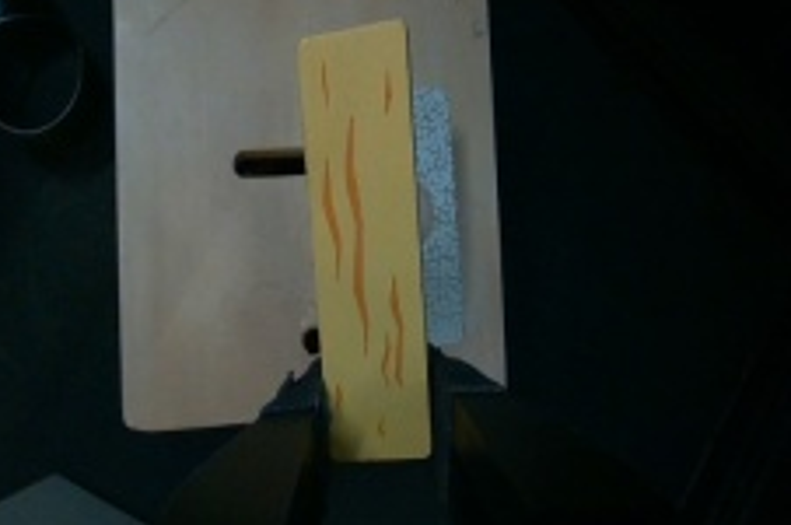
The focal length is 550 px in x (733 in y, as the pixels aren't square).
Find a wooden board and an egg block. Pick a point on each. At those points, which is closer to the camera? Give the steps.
Wooden board: pixel (211, 82), depth ≈ 21.0 cm
Egg block: pixel (369, 222), depth ≈ 11.8 cm
Compare the depths: 11.8 < 21.0
Closer to the camera: egg block
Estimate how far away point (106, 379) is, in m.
0.30
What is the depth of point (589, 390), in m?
0.34
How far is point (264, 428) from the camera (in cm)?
10.6
